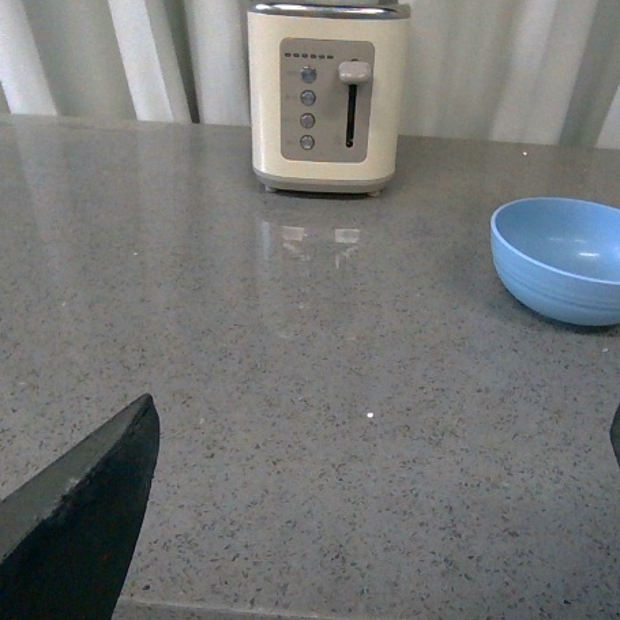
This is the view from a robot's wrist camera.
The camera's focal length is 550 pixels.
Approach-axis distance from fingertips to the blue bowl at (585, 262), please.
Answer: 13 in or so.
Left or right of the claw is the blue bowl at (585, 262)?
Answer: Right, judging by the image.
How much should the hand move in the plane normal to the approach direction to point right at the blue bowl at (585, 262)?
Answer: Move 8 in right and 5 in down.
